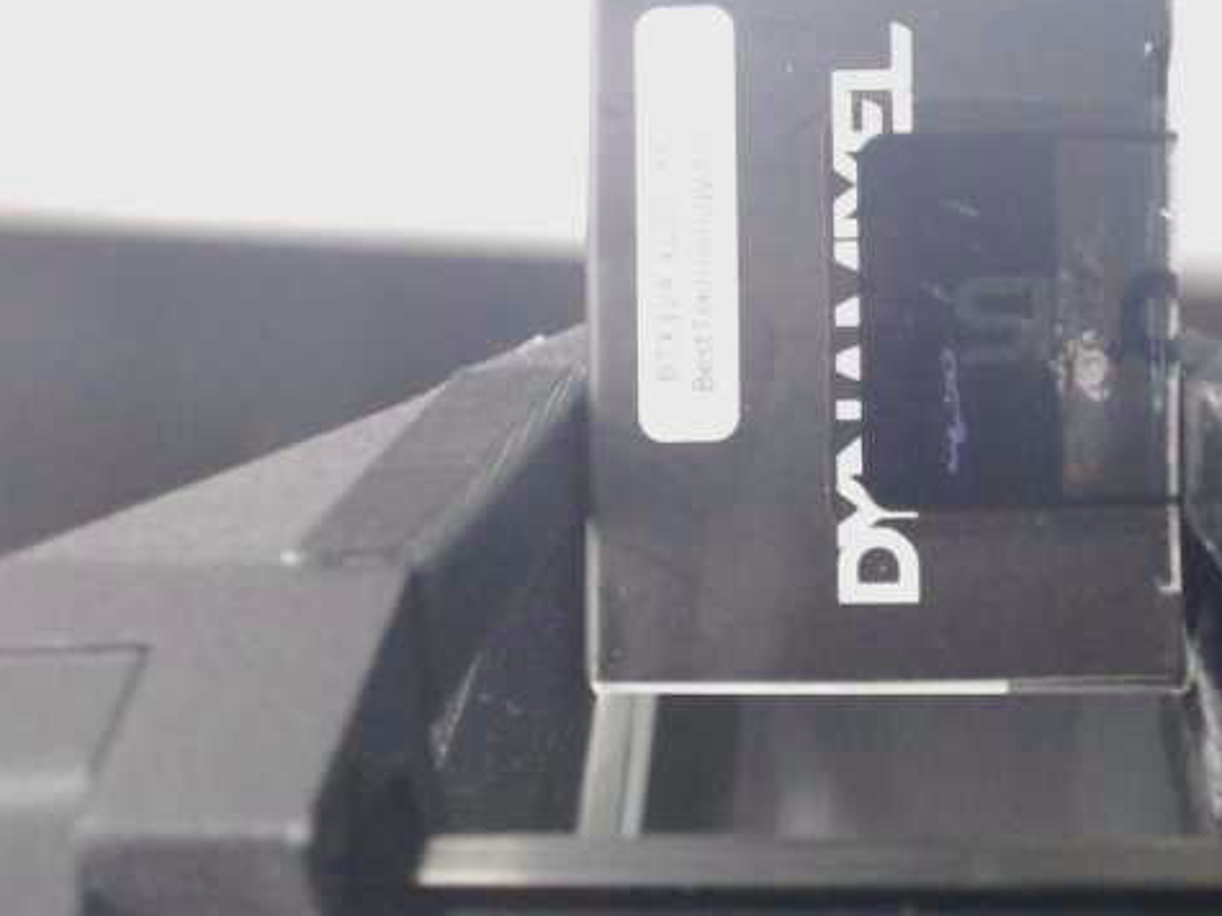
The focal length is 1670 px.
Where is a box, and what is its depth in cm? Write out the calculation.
Pixel: (881, 284)
Edges: (590, 329), (1171, 324)
Apparent span = sqrt((1171 - 590)^2 + (329 - 324)^2) = 581 px
Physical span: about 4.8 cm
Depth = focal length * physical span / apparent span = 1670 * 4.8 / 581 = 13.8 cm
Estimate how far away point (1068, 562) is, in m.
0.135
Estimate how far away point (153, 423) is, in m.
0.244
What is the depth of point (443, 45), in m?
0.239
